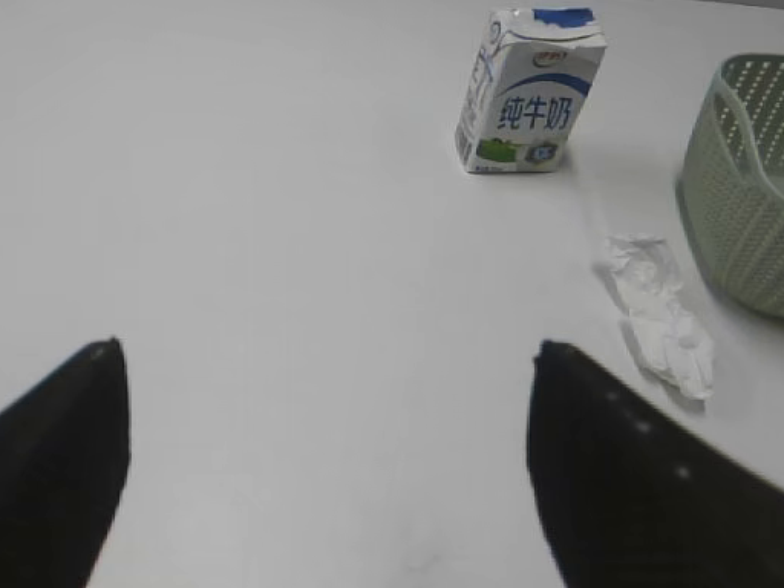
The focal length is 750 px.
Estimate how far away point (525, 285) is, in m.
0.46
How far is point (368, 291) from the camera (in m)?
0.44
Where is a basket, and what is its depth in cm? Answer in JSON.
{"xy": [741, 173], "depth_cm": 42.2}
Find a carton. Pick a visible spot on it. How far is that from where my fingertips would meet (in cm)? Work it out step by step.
Where the fingertips would meet: at (329, 401), depth ≈ 12.0 cm
Carton: at (541, 55), depth ≈ 45.4 cm
Forward = object depth - fingertip depth = 45.4 - 12.0 = 33.4 cm
Right of the fingertips ≈ 13.4 cm
Down from the fingertips ≈ -11.8 cm
Straight-line distance = √(forward² + right² + down²) = √(33.4² + 13.4² + (-11.8)²) = 37.9 cm
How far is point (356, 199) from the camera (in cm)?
49.6
